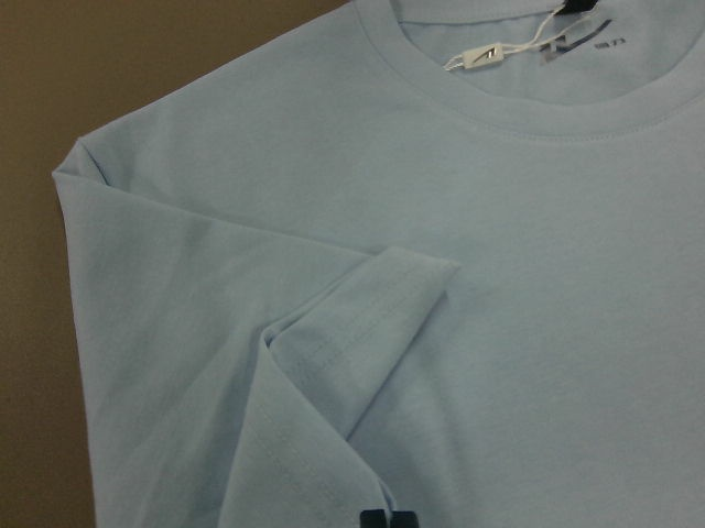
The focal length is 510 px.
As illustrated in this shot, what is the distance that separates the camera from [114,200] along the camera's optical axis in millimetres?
233

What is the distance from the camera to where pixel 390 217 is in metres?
0.22

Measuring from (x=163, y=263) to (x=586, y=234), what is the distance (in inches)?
6.91

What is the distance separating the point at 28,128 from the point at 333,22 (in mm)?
162

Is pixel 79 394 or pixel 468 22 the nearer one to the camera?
pixel 79 394

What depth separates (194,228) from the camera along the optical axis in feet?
0.74

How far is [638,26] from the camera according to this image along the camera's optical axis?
0.782ft

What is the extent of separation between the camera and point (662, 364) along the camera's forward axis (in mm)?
183

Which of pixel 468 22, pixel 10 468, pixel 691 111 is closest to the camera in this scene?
pixel 10 468

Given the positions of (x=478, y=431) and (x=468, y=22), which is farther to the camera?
(x=468, y=22)

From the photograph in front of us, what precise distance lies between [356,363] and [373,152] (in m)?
0.10

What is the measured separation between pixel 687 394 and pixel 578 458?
0.04 metres

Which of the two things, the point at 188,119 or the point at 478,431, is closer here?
the point at 478,431

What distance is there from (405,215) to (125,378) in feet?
0.43

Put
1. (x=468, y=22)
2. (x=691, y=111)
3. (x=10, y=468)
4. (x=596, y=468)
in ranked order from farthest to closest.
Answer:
(x=468, y=22), (x=691, y=111), (x=10, y=468), (x=596, y=468)

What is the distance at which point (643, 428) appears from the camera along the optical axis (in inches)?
6.93

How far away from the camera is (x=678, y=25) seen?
23.6 centimetres

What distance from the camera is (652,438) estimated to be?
175 mm

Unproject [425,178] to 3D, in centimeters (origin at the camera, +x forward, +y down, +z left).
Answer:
(22.1, -3.8, -3.1)

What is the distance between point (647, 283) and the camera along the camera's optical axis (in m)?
0.20

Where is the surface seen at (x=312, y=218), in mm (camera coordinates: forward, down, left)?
(220, -21, 18)

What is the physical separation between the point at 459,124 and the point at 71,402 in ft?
0.66

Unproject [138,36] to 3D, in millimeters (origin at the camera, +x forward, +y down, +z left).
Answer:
(271, -122, 114)
